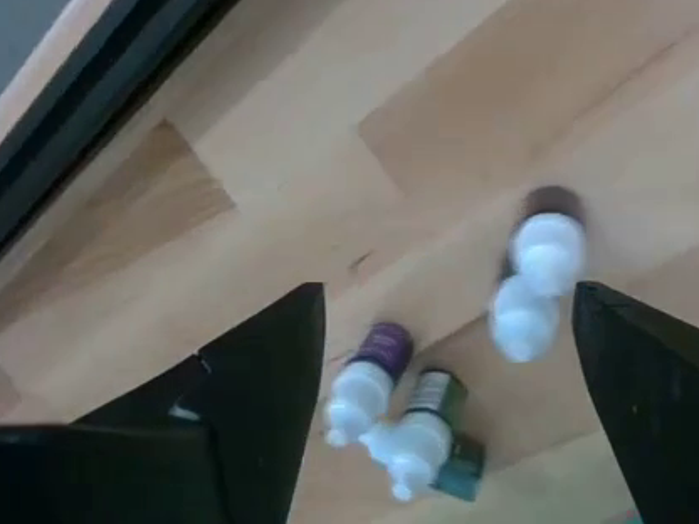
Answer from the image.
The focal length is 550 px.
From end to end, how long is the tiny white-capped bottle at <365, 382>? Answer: Approx. 4.6 cm
